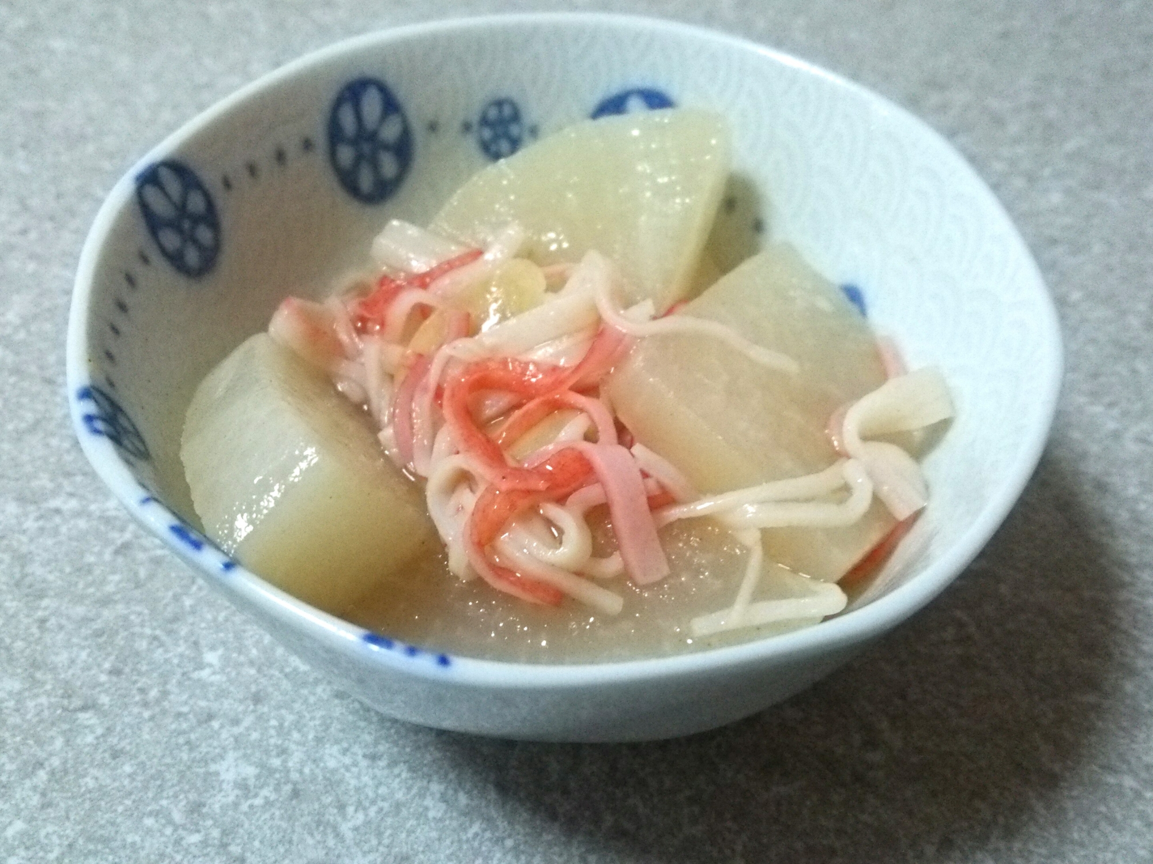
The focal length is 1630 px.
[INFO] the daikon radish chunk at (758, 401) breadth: 1.6 in.
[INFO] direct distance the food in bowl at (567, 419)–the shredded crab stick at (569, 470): 0.4 in.
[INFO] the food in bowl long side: 3.9 in.
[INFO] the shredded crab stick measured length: 3.4 in.
